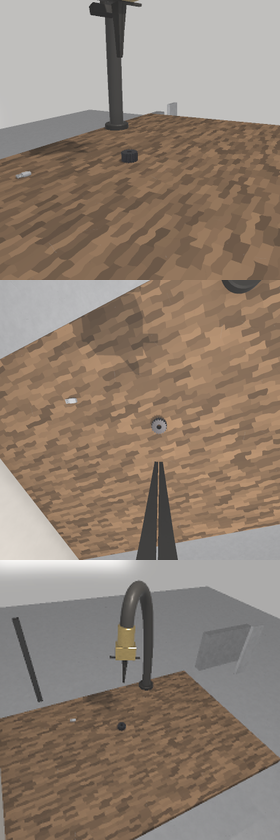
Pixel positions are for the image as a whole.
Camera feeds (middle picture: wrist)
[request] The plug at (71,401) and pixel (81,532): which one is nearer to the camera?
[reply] Should be the plug at (71,401).
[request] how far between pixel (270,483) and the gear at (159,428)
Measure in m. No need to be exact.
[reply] Approximately 0.38 m.
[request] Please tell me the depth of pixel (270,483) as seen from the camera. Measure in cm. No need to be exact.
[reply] Roughly 36 cm from the viewpoint.
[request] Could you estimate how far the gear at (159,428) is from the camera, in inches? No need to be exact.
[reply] It's about 14 in away.
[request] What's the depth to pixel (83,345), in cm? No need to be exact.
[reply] Roughly 35 cm.
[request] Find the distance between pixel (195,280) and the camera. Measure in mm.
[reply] Roughly 267 mm.
